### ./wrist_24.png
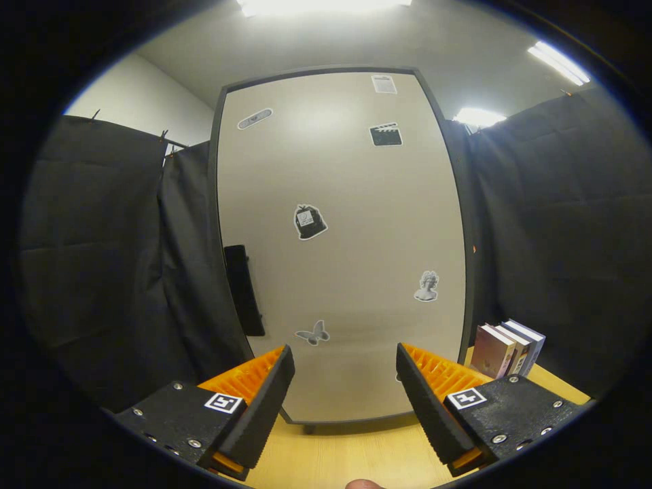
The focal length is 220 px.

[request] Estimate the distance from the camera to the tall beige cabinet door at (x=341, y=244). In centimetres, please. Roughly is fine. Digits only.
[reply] 30
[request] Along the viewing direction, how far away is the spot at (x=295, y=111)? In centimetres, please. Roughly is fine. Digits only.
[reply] 29
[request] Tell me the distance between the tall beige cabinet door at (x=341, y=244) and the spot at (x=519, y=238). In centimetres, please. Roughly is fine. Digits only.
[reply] 85
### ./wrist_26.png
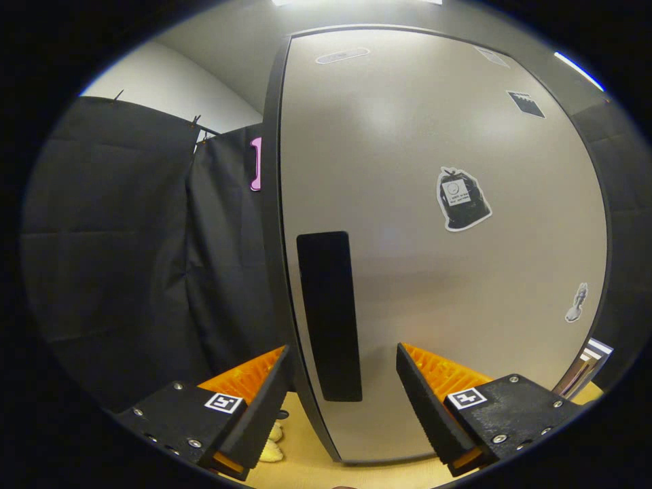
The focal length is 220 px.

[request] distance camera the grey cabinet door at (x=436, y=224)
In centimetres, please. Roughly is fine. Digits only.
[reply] 15
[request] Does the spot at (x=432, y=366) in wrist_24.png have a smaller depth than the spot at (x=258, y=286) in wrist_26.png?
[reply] Yes
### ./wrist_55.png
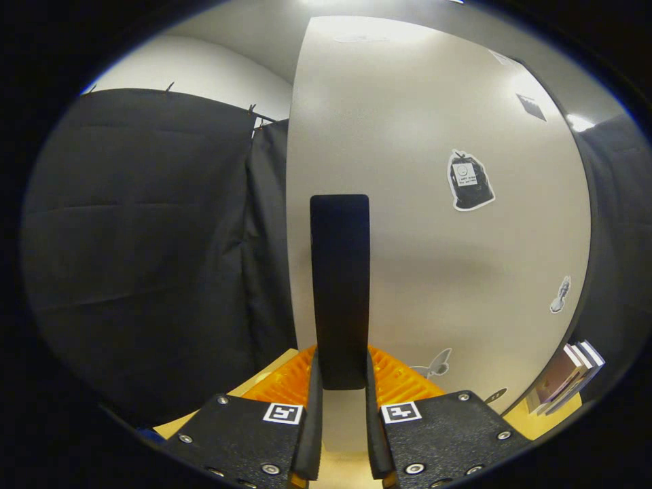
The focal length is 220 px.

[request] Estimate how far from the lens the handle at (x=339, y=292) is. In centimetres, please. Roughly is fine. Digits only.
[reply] 12
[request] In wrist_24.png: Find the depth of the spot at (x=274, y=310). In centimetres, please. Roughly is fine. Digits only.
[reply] 31
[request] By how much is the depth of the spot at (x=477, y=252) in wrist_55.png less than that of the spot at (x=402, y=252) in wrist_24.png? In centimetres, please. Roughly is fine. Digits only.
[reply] 15
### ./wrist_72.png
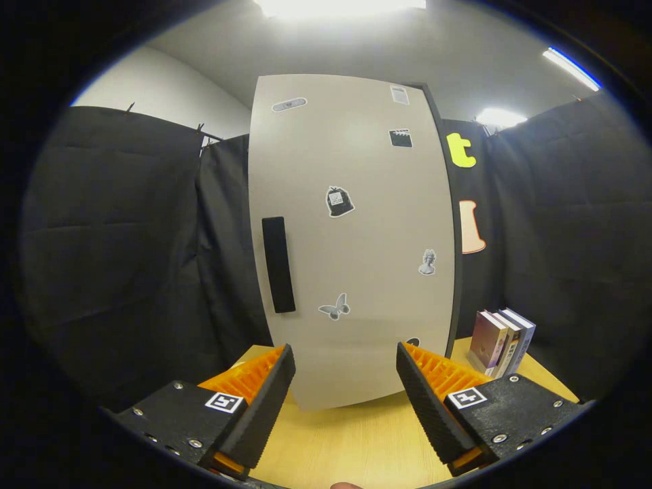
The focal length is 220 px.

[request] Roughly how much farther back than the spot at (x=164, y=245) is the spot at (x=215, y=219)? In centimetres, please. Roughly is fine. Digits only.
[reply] 19
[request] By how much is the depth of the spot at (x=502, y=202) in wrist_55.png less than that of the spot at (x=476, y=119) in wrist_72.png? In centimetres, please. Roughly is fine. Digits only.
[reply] 87
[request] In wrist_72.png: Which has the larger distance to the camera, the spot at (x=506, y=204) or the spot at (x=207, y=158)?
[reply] spot at (x=207, y=158)
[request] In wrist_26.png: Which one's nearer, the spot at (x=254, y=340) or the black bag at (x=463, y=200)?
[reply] black bag at (x=463, y=200)
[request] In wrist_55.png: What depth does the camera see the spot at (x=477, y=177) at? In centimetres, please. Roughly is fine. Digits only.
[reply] 14
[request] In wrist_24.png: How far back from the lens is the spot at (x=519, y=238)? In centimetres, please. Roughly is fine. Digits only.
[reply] 66
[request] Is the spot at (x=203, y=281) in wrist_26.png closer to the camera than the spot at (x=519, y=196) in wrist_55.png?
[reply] No
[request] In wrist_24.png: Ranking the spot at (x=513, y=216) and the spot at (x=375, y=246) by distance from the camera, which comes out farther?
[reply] spot at (x=513, y=216)
